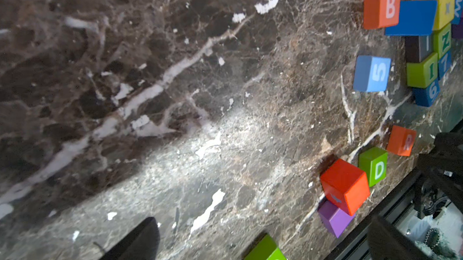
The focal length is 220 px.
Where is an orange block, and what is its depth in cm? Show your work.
Location: (343, 178)
Edges: (331, 202), (359, 168)
Size in the image = sqrt((359 - 331)**2 + (202 - 168)**2) = 44 px
Real size ~ 3.9 cm
Distance from the camera = focal length * real size / size in the image = 220 * 3.9 / 44 = 19.5 cm
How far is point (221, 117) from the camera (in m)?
0.137
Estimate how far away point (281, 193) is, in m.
0.179
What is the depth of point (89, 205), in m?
0.108
